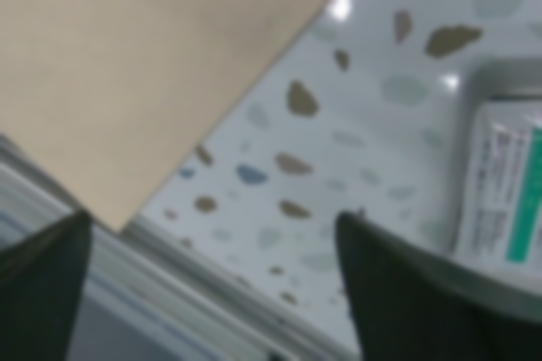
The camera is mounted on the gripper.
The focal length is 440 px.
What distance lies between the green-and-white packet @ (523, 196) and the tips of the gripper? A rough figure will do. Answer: Approximately 6 inches
